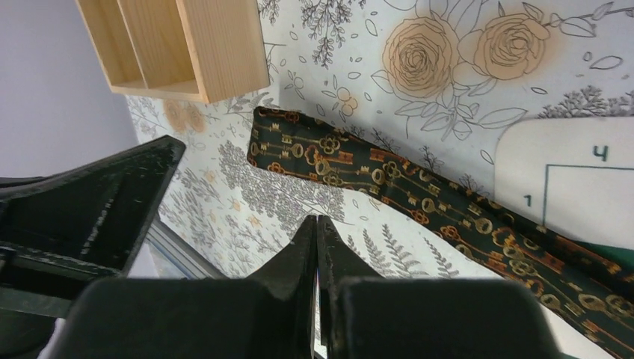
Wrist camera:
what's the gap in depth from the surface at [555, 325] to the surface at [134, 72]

Around 119 millimeters

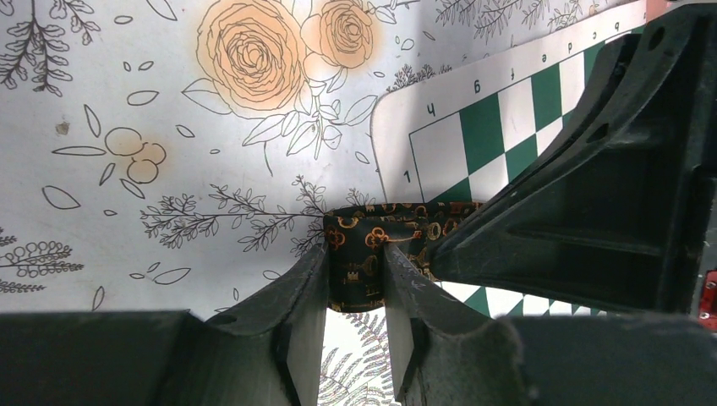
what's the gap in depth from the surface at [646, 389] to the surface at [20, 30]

Around 61 millimeters

